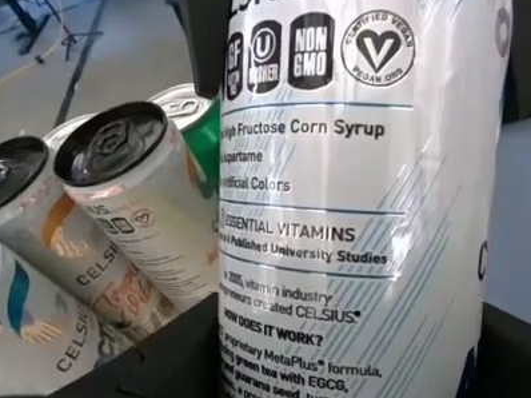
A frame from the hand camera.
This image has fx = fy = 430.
Query: The gripper needs to line up with the black lid seen at <0, 172>; what side-to-side move does that take?
Result: Just about 14.9 centimetres to the left.
Query: Relative to the hand, does the silver can seen at <4, 199> fall on the left or right?
Result: Easy: left.
Query: whats the distance gripper tips -> the white can seen at <366, 72>
Result: Roughly 6.2 centimetres.
